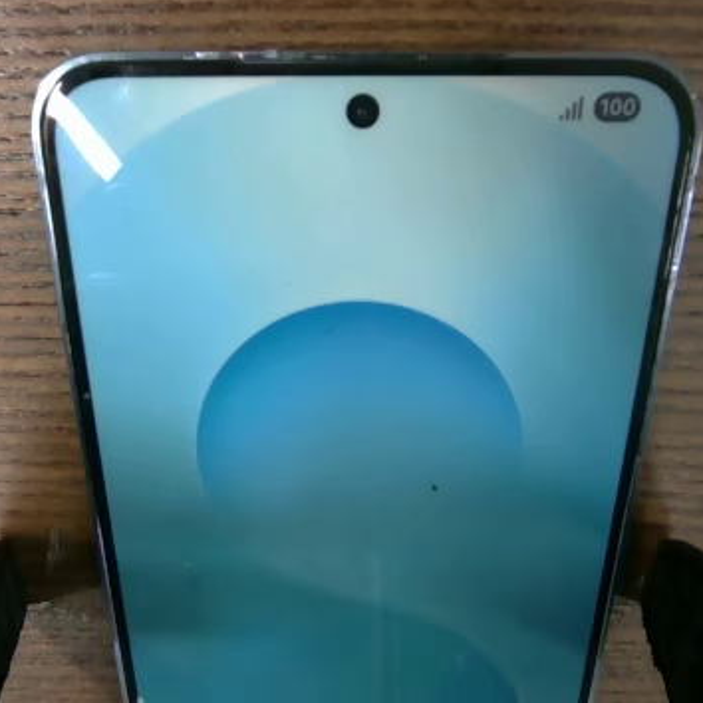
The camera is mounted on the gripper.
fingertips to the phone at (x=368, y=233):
5.2 cm
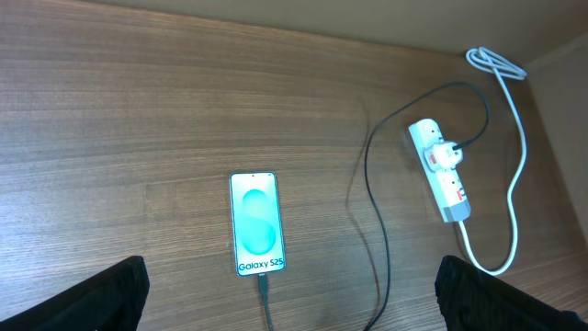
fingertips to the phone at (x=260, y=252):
34.6 cm
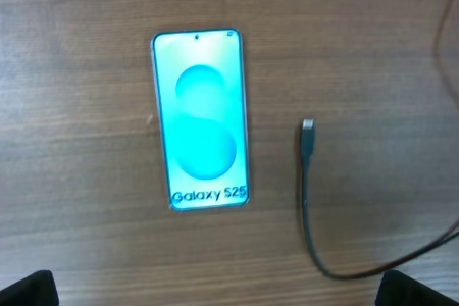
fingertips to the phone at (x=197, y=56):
20.8 cm
